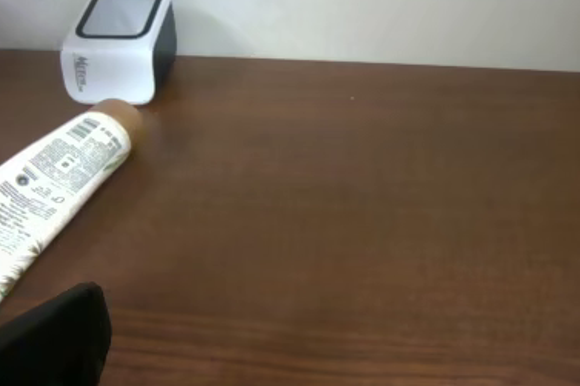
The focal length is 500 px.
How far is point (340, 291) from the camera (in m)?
0.309
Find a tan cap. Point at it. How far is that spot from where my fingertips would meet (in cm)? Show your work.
Where the fingertips would meet: at (352, 312), depth ≈ 9.5 cm
Tan cap: at (117, 108), depth ≈ 40.4 cm
Ahead = object depth − fingertip depth = 40.4 − 9.5 = 30.9 cm
Right of the fingertips ≈ -19.1 cm
Down from the fingertips ≈ -5.1 cm
Distance = √(ahead² + right² + down²) = √(30.9² + (-19.1)² + (-5.1)²) = 36.7 cm
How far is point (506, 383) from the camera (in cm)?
26.0
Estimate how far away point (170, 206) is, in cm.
37.5
